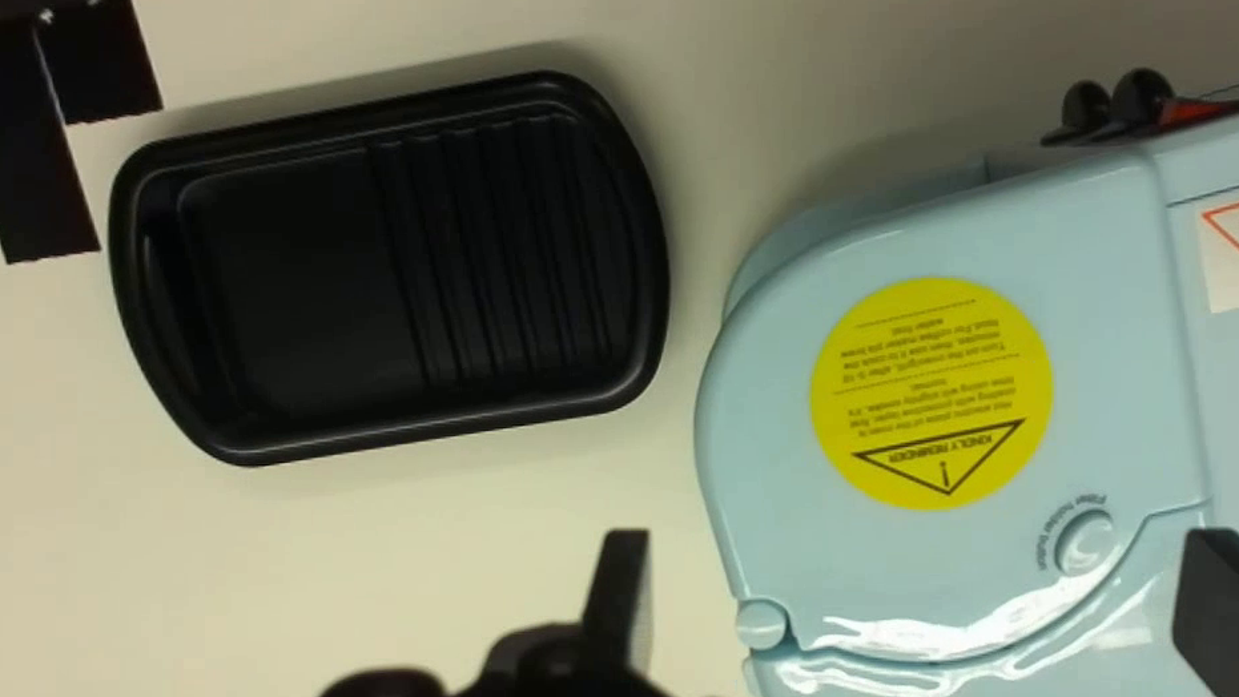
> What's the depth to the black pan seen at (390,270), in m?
0.483
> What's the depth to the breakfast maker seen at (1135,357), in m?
0.261
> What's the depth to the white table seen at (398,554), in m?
0.526
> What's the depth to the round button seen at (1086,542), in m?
0.274
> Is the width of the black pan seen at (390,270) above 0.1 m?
Yes.
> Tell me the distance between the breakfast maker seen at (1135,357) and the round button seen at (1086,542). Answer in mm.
53
